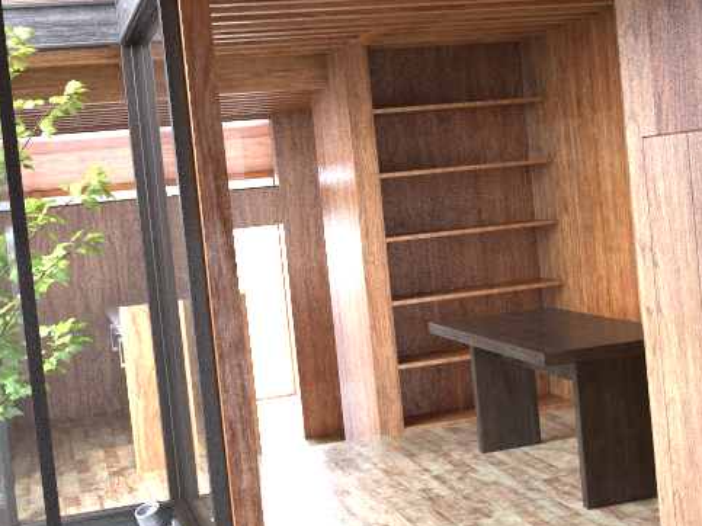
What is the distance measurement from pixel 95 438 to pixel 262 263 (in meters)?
3.82

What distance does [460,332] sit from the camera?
6386mm

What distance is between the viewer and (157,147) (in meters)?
5.88

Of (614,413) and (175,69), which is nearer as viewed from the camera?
(175,69)

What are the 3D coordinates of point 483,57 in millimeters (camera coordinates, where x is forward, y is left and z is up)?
(8104, -837, 1302)

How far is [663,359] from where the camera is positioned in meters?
4.82

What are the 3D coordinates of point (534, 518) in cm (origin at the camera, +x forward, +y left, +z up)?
(546, -78, -109)

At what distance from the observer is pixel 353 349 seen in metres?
8.06

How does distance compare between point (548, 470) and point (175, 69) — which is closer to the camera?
point (175, 69)

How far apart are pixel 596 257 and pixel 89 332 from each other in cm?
411

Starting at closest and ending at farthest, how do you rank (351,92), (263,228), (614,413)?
(614,413) → (351,92) → (263,228)

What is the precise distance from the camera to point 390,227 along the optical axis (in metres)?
8.01

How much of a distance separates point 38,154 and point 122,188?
0.64 m

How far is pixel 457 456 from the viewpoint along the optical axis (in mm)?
6830

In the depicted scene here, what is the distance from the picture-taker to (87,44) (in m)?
6.37

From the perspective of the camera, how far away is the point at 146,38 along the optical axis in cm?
584

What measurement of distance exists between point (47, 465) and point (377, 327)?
340 cm

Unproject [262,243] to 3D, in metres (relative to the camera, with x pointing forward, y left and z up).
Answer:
(12.21, 0.82, 0.18)

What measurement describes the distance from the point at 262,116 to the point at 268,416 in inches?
111

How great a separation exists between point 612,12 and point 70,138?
452 cm

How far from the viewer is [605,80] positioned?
22.9ft

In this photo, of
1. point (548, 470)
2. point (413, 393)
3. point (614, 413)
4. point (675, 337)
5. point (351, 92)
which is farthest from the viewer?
point (413, 393)
